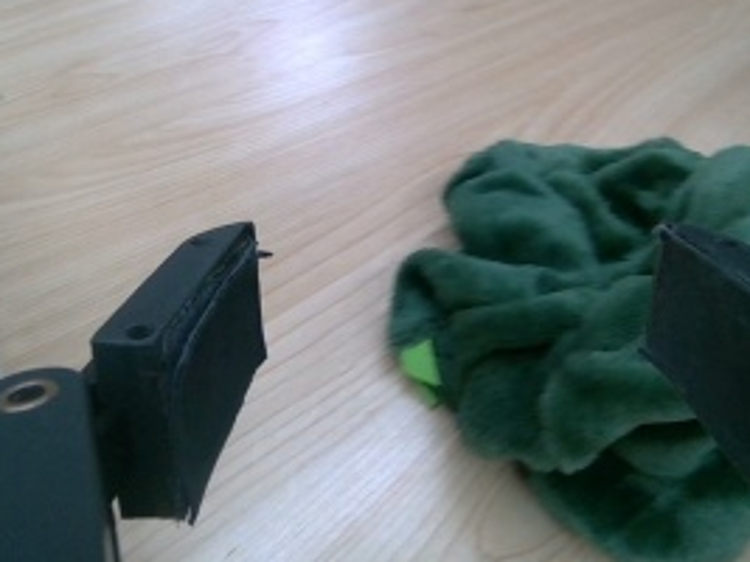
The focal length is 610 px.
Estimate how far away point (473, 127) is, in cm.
31.7
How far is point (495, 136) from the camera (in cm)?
31.4
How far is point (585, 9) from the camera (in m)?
0.404
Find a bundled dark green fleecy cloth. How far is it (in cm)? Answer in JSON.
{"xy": [518, 318], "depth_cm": 18.6}
